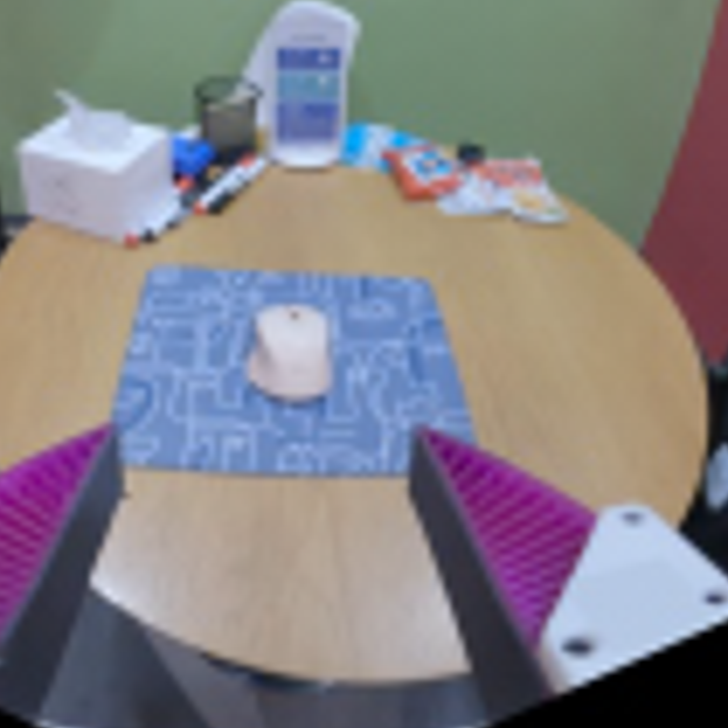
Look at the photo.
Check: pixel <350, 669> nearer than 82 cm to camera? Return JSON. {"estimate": true}
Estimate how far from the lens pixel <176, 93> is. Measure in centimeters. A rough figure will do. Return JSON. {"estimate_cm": 145}
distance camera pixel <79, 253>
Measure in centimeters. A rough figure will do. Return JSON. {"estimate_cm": 60}
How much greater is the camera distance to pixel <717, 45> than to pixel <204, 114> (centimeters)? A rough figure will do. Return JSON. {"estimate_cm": 76}
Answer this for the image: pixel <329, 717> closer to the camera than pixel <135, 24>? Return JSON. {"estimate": true}
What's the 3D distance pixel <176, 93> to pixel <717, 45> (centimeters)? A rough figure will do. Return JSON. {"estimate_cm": 168}
